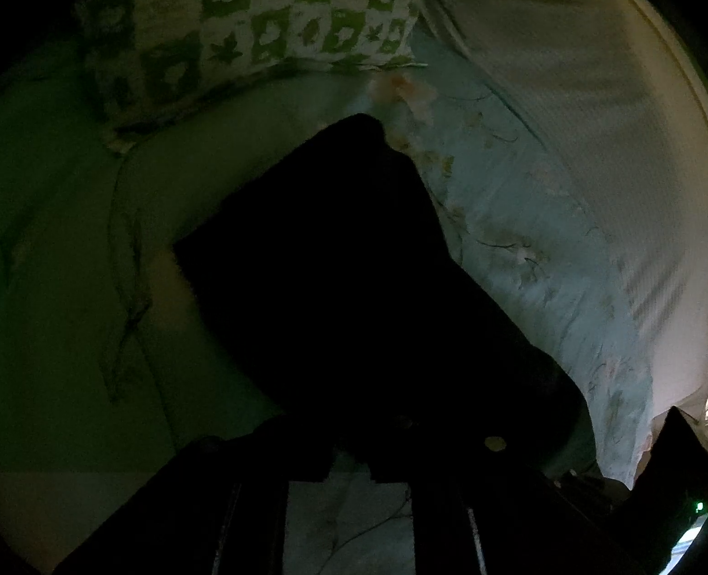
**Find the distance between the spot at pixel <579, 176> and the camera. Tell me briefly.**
30.9cm.

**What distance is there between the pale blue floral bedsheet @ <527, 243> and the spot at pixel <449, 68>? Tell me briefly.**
Close to 25.2cm.

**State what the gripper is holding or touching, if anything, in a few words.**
Possibly touching the black item's edge; too dark to be sure

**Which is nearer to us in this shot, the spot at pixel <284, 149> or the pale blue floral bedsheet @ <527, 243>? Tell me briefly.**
Should be the spot at pixel <284, 149>.

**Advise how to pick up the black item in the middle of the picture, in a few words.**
Pinch a fold and lift gently

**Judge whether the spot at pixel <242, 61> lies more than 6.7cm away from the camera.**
yes

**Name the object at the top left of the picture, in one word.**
Pillow

